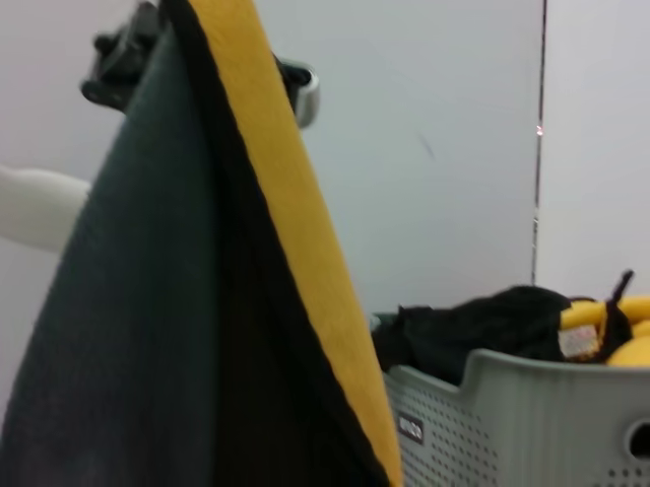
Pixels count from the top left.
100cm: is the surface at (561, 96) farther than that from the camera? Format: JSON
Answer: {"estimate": false}
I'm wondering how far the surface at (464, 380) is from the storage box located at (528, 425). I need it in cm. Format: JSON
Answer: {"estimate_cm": 6.7}
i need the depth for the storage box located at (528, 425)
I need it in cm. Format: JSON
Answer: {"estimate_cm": 42.9}
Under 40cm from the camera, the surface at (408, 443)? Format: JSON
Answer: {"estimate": false}
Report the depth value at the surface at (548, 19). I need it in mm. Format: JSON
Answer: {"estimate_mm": 828}
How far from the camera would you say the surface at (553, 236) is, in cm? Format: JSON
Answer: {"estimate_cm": 83.8}
